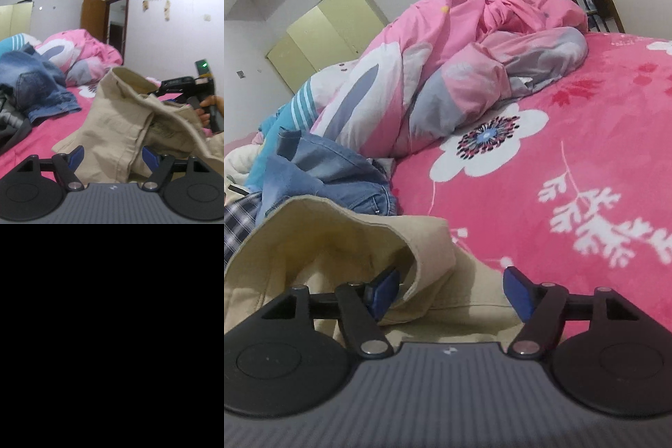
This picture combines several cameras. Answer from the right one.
direct distance the pink flowered bedspread at 618,145–the point at 408,113 - 450 millimeters
closer to viewer the pink flowered bedspread at 618,145 vs the point at 569,81 - the pink flowered bedspread at 618,145
the point at 668,184 camera distance - 178 millimeters
camera range to the point at 370,392 - 46 millimeters
the point at 601,75 z-depth - 408 millimeters
front-most of the point at 364,151, the point at 342,356 - the point at 342,356
